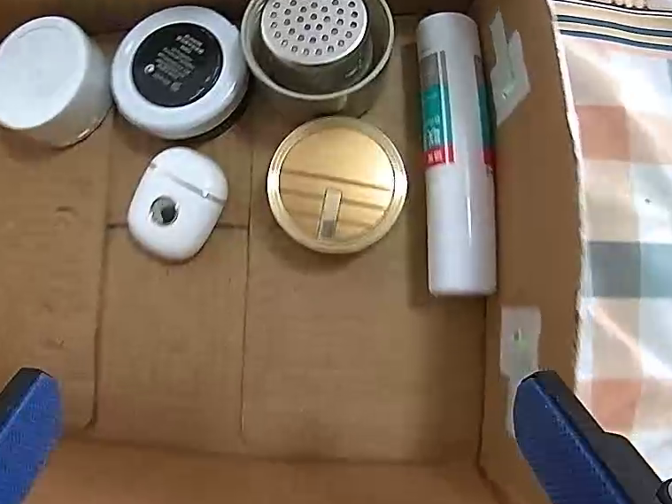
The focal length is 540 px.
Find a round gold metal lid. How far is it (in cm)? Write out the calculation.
Location: (336, 182)
Edges: (268, 196), (405, 176)
Apparent size = sqrt((405 - 268)^2 + (196 - 176)^2) = 138 px
Physical size: about 6.3 cm
Depth = focal length * physical size / apparent size = 540 * 6.3 / 138 = 24.7 cm
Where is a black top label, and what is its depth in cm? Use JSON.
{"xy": [179, 66], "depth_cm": 26.7}
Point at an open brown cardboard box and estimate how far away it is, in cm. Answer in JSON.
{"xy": [202, 487], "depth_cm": 21.5}
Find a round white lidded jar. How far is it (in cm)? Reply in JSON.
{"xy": [42, 80], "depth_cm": 26.0}
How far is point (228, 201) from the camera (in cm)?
27.6
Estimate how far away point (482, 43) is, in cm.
24.5
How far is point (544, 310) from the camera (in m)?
0.178
